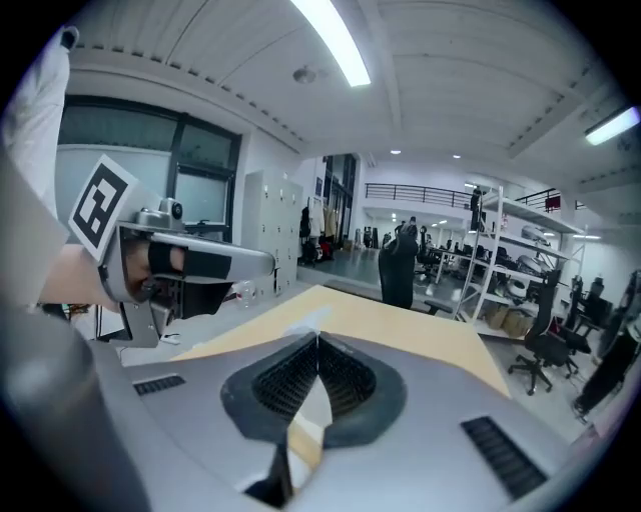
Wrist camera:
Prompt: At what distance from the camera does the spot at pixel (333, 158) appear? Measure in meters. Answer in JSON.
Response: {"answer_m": 4.1}

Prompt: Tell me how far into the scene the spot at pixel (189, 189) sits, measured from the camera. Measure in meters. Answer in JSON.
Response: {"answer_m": 1.5}

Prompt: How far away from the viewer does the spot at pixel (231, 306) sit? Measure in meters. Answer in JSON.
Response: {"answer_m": 1.9}

